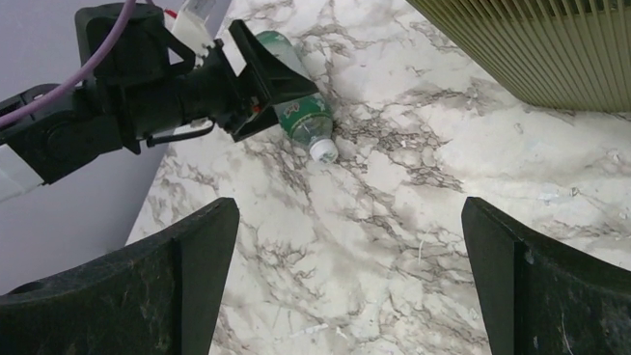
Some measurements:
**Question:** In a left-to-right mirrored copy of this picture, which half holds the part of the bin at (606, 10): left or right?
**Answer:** left

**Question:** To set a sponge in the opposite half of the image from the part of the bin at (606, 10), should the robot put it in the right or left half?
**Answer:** left

